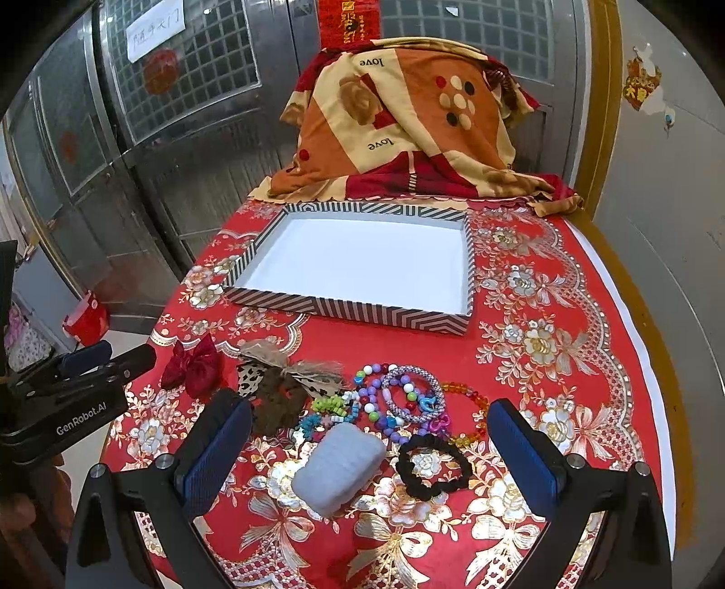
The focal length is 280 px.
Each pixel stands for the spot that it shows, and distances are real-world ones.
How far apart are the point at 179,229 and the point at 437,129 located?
1129 mm

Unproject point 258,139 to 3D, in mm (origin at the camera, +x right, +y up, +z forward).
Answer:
(-342, 579, 703)

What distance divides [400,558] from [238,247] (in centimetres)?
53.8

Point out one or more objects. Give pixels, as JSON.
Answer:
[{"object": "bracelets", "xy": [399, 399]}]

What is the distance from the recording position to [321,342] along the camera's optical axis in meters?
0.33

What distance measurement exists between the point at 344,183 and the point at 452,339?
1.342ft

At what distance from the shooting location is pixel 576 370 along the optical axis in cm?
26.0

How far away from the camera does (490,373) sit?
0.28 m

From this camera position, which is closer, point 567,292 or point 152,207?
point 567,292

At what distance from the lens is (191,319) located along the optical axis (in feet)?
1.23

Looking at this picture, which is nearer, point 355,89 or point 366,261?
point 366,261

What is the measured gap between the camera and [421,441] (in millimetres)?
230

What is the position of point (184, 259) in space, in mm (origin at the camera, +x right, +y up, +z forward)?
(-895, 305, 1151)

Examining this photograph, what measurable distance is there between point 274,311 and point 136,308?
1.89 metres

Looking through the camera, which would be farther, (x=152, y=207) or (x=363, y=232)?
(x=152, y=207)

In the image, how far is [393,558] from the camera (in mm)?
173

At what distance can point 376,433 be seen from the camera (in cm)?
25.2

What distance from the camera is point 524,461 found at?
0.07 metres
